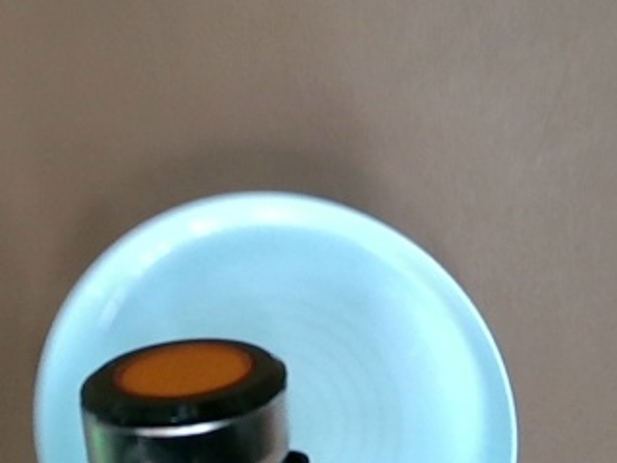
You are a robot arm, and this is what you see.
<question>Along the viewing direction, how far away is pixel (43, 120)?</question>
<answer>300 mm, roughly.</answer>
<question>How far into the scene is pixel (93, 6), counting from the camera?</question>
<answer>Maybe 295 mm.</answer>
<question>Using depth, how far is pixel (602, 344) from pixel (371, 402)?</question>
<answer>I get 91 mm.</answer>
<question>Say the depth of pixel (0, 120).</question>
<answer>301 mm from the camera.</answer>
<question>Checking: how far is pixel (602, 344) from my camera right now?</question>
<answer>289 mm from the camera.</answer>
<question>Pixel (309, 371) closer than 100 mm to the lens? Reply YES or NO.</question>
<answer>NO</answer>
